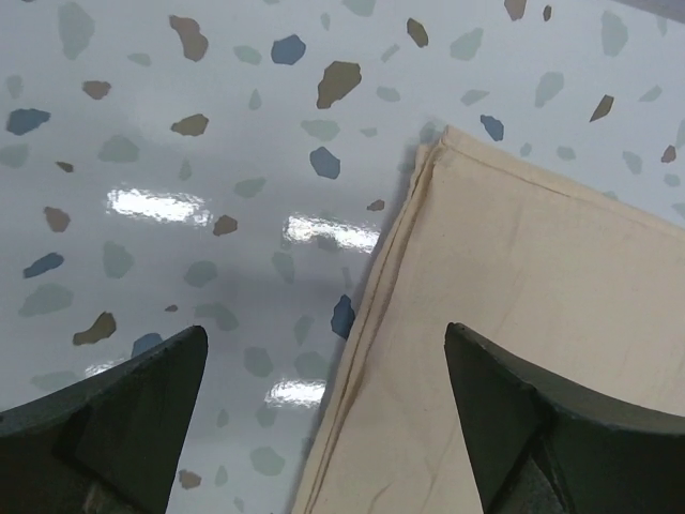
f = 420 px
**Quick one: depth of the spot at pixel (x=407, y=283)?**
203 mm

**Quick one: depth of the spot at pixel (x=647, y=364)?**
237 mm

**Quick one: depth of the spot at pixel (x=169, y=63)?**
172 mm

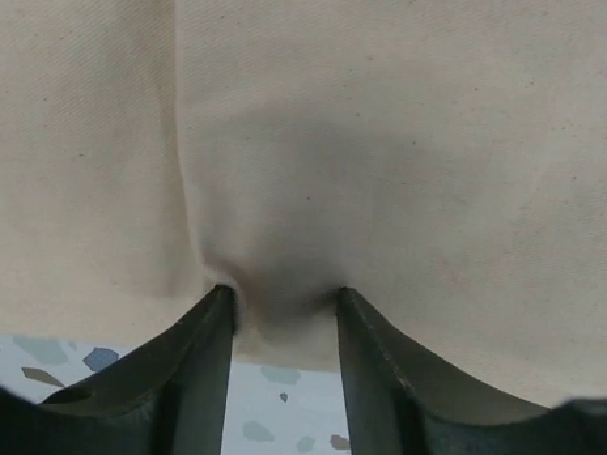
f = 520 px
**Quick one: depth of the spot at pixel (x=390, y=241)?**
149 mm

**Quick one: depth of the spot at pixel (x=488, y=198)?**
141 mm

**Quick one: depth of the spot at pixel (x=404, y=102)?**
128 mm

